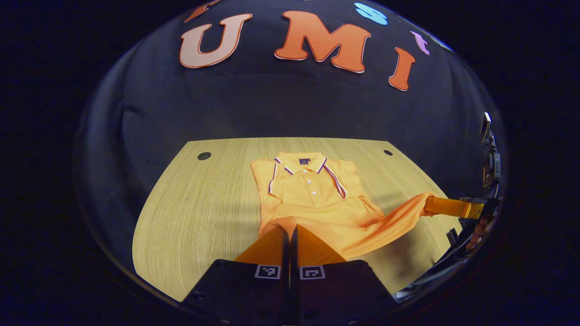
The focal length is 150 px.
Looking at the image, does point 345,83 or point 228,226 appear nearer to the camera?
point 228,226

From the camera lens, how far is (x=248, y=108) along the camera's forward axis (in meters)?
0.521

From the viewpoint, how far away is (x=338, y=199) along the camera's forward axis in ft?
1.061

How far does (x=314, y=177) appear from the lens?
386 mm

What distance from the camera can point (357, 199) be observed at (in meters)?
0.320

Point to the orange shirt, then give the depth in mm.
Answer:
[312,189], 347 mm

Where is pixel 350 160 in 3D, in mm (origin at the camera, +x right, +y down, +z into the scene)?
(221, -19, 492)

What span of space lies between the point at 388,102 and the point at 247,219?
0.794 meters

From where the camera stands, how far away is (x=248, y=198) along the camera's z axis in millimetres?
325

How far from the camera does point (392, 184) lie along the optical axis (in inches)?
15.20

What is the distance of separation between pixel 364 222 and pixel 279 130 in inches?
20.07

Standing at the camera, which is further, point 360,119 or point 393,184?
point 360,119

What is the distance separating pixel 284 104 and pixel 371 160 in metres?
0.432

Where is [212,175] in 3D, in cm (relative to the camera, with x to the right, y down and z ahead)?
(-22.4, 3.4, 38.0)

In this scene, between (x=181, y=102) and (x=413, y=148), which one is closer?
(x=181, y=102)

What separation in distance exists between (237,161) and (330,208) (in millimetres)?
327

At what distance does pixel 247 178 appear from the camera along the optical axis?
38.7 cm

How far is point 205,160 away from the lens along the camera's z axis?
1.454 ft
